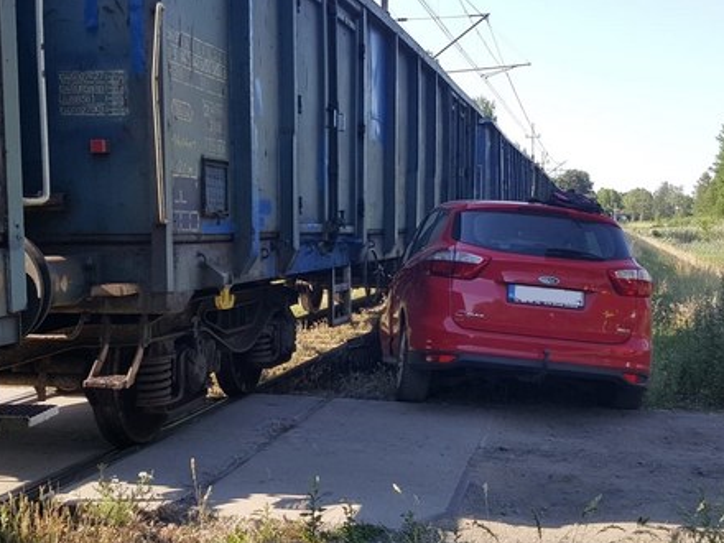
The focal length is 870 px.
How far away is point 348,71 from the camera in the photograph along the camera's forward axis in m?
8.61

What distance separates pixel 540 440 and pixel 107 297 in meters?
3.14

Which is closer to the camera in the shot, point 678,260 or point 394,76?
point 394,76

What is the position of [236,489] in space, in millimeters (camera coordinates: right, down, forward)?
(-713, 1235, 4946)

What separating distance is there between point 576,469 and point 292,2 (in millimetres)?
3974

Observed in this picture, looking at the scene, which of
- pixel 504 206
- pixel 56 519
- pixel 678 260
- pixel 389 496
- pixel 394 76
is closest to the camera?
pixel 56 519

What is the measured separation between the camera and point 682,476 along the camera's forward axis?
17.5 feet

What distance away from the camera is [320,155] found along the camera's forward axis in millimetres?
7832

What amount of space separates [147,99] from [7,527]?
236cm

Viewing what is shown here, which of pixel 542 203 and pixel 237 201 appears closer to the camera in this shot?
pixel 237 201

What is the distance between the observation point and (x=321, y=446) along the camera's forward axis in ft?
19.3

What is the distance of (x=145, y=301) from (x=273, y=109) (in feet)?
7.26

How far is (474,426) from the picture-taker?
21.2ft

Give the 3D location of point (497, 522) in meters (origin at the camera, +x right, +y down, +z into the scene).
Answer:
(0.70, 1.28, 4.45)

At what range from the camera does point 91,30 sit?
499 centimetres

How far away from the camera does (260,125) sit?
6.31 m

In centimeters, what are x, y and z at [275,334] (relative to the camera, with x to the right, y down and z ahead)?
(-77, 57, 782)

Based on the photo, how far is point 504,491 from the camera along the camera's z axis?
4.99 metres

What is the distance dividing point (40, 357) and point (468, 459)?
8.89 ft

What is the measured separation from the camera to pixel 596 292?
6553 mm

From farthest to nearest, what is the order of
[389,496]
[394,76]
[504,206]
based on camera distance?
1. [394,76]
2. [504,206]
3. [389,496]

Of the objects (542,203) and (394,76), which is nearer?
(542,203)

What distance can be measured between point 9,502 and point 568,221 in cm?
457
